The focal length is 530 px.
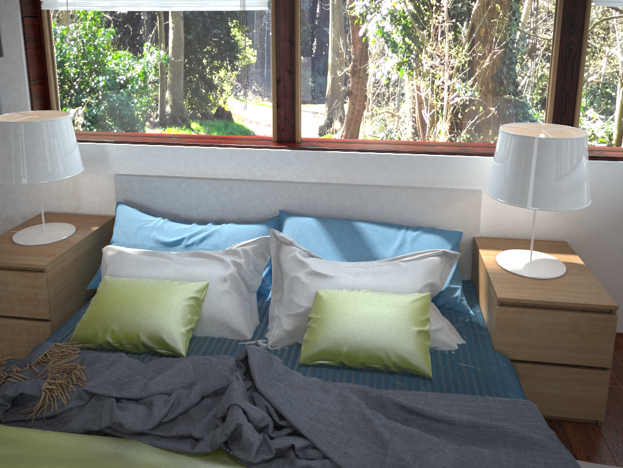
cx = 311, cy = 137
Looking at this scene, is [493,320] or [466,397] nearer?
[466,397]

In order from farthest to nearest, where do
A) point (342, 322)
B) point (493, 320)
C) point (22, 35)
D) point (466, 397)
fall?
point (22, 35)
point (493, 320)
point (342, 322)
point (466, 397)

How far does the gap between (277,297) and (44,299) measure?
102 centimetres

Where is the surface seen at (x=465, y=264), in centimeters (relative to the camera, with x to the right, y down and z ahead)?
(76, 62, 261)

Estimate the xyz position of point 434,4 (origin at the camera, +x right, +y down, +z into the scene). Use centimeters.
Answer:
(59, -64, 256)

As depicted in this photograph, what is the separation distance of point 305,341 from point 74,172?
4.43ft

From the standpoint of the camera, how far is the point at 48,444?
4.86ft

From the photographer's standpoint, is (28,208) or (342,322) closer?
(342,322)

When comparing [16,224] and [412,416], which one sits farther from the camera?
[16,224]

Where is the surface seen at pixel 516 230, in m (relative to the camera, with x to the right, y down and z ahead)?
(1.00, 0.45, 2.58)

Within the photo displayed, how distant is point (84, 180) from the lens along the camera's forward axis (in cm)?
286

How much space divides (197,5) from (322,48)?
67 centimetres

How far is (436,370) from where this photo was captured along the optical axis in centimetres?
191

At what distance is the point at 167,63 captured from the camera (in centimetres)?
281

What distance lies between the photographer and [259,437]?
1.41 metres

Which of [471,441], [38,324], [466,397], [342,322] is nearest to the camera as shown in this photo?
[471,441]

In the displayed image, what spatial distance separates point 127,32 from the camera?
2.81m

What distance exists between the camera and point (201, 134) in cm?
286

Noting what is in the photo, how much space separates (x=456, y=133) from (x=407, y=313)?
1050mm

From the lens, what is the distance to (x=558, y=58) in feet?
8.23

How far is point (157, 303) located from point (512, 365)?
1374 mm

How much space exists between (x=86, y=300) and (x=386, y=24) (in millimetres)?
1993

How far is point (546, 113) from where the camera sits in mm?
2580
